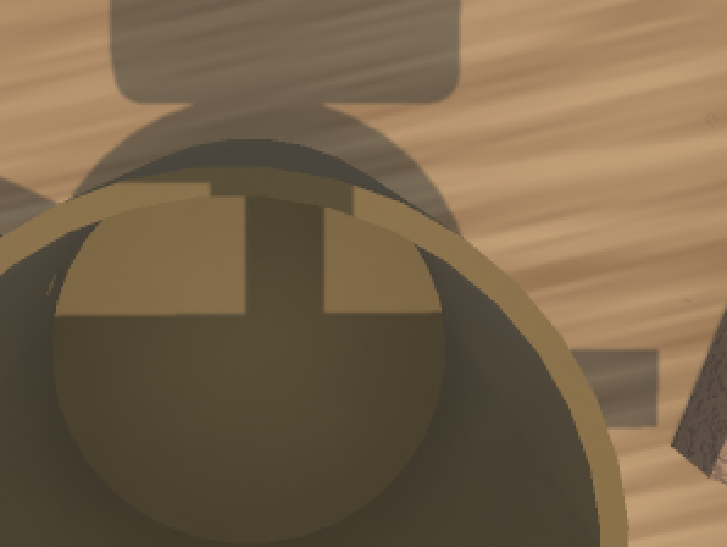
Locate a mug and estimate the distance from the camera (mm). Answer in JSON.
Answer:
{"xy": [196, 472], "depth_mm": 234}

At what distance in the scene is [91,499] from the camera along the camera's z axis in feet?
0.723

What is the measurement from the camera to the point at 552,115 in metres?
0.234

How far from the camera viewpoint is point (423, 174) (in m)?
0.234

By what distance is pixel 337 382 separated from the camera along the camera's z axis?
0.768ft

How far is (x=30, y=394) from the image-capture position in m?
0.208

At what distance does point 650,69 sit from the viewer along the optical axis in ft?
0.770
